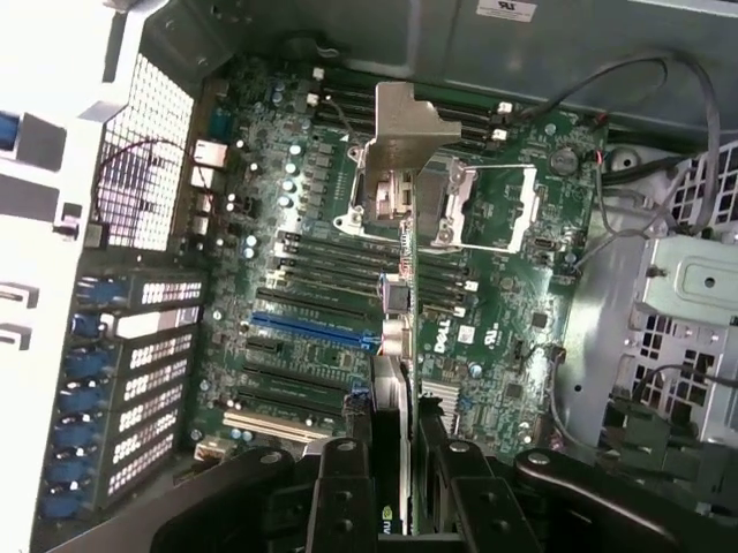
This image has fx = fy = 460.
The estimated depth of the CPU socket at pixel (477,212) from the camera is 353 millimeters.
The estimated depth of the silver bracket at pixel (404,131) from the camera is 122 millimeters.
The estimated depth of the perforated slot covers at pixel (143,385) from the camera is 295 millimeters.
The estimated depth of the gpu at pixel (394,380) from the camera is 149 millimeters.
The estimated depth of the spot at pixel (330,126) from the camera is 360 millimeters.
